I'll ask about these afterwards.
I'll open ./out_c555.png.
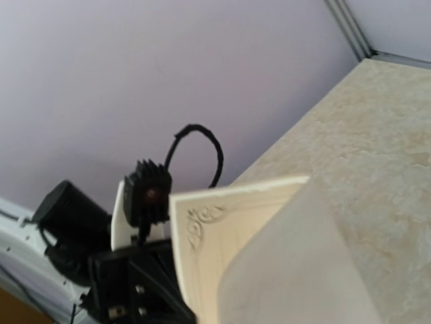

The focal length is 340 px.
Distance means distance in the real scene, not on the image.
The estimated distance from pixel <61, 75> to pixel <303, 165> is 51.5 cm.
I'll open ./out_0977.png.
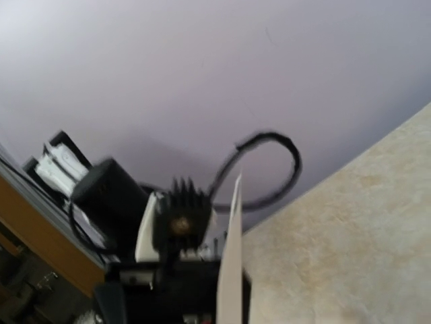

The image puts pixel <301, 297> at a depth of 48.6 cm.
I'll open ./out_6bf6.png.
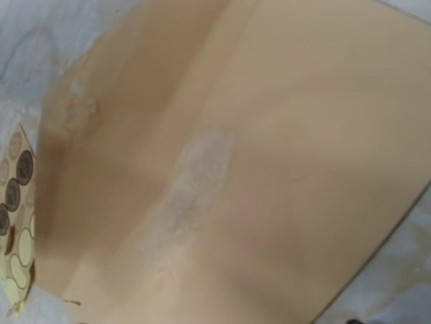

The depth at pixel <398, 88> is 10.6 cm.
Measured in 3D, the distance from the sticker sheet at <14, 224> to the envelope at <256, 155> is 22.5 cm.
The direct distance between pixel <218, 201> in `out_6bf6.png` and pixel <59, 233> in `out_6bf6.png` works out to 13.0 cm.
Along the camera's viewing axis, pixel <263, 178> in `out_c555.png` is 72.2 cm out.
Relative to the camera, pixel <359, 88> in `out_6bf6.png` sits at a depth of 11.4 cm.
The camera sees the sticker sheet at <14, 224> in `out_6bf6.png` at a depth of 25.9 cm.
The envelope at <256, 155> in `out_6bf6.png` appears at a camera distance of 13.6 cm.
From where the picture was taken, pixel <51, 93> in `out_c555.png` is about 65.0 cm away.
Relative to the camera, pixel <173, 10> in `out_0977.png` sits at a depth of 60.1 cm.
